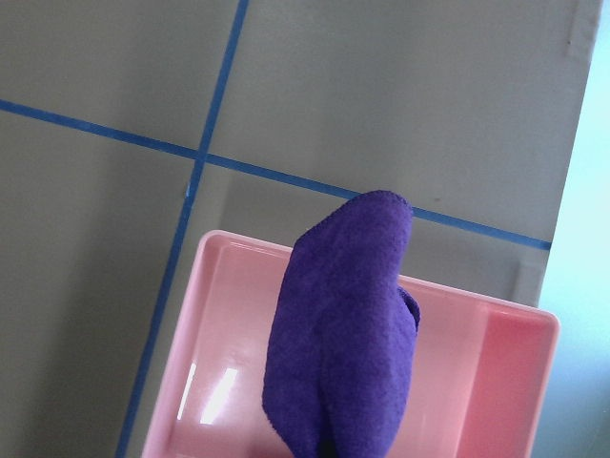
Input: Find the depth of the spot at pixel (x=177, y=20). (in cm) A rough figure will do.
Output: 47
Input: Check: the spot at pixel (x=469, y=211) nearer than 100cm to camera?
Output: yes
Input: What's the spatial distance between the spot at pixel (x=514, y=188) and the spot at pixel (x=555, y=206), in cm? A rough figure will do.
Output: 5
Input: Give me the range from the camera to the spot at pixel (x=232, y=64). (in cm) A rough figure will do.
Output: 48
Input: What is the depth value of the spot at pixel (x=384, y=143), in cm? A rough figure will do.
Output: 49
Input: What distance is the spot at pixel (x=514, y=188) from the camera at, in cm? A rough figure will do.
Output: 51
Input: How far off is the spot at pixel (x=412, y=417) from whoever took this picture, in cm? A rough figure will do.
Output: 48
